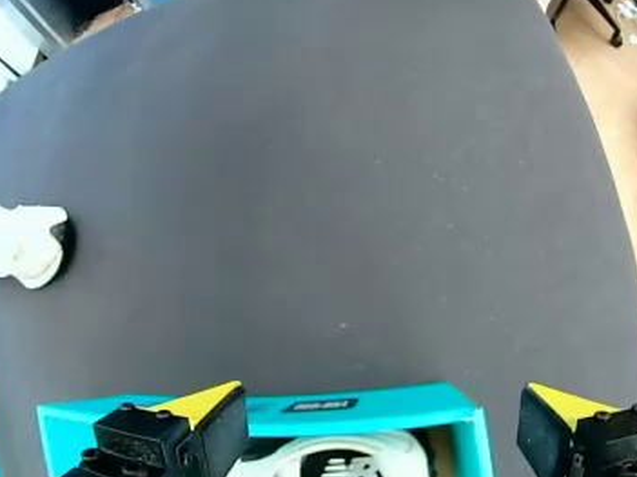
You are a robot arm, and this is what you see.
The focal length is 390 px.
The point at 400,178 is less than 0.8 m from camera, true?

yes

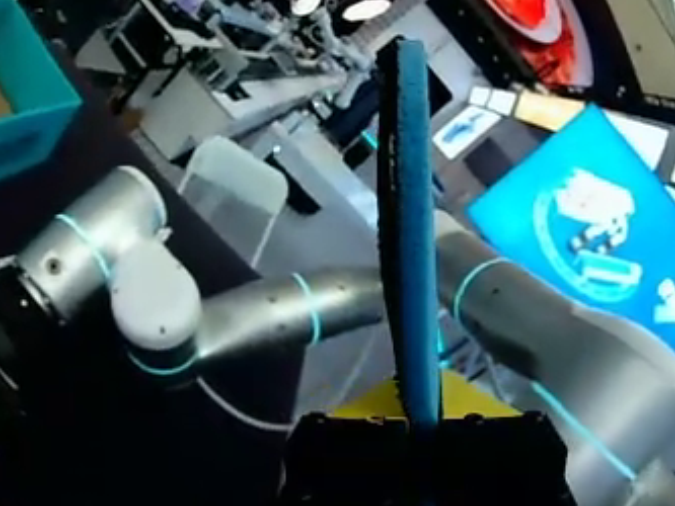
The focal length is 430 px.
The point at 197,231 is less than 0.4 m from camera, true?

no

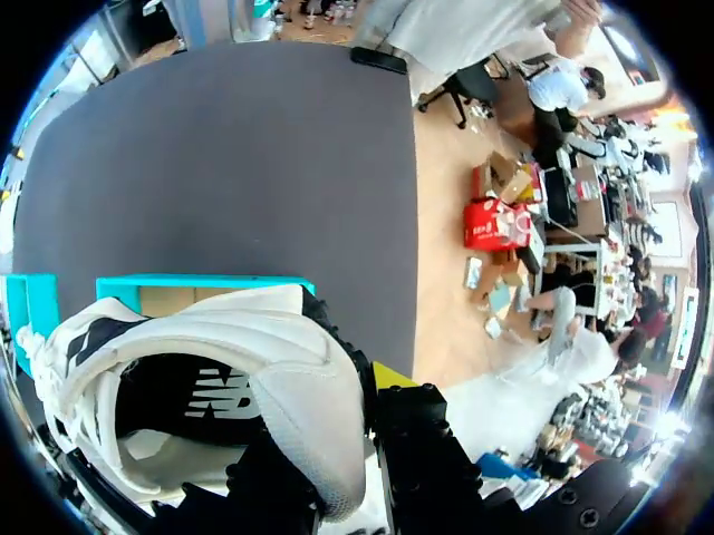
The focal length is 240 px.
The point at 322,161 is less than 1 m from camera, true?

yes

